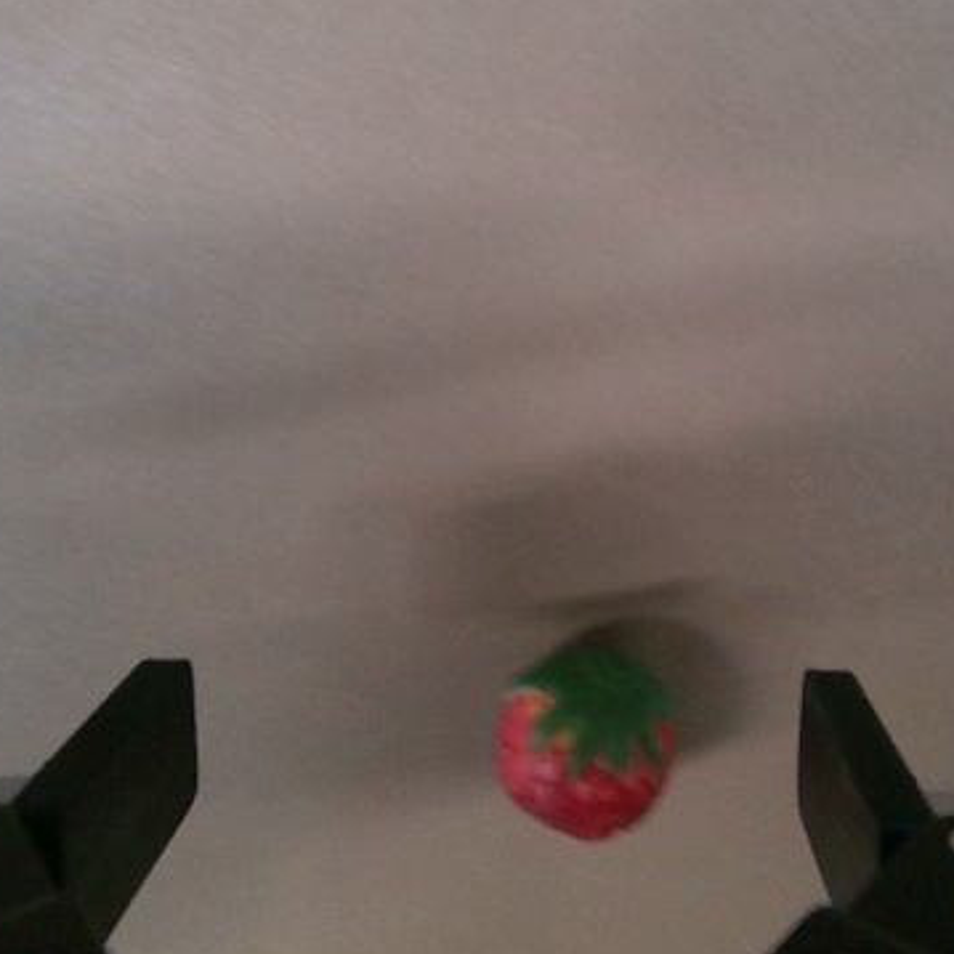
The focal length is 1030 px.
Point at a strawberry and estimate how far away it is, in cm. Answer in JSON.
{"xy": [588, 713], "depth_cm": 17.5}
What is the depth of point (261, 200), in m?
0.176
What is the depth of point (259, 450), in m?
0.187
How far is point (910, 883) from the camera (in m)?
0.098
